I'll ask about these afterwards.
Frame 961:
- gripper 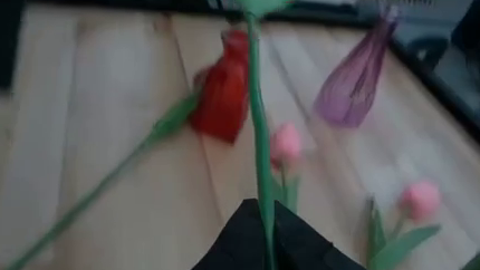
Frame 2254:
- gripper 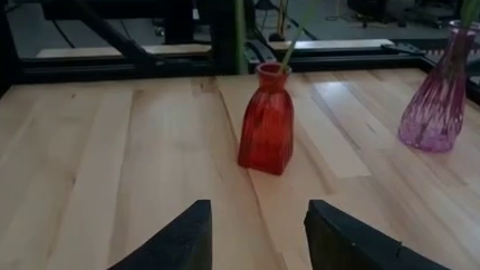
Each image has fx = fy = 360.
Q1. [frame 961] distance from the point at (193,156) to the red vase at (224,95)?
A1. 7.0 centimeters.

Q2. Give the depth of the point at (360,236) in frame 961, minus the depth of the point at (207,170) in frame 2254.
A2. -5.4 centimeters.

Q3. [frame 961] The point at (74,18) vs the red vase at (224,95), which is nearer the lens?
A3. The red vase at (224,95).

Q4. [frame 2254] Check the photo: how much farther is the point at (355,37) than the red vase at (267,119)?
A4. 327.2 centimeters.

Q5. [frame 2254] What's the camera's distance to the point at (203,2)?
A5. 58.3 centimeters.

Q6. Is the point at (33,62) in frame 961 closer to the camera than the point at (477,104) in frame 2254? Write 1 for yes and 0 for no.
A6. 1

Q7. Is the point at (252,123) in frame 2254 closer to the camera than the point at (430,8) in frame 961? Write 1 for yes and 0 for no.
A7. 1

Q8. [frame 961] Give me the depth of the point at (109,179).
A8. 32.5 centimeters.

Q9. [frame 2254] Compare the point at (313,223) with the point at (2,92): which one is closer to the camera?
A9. The point at (313,223).

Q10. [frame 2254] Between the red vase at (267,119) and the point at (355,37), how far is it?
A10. 358.0 centimeters.

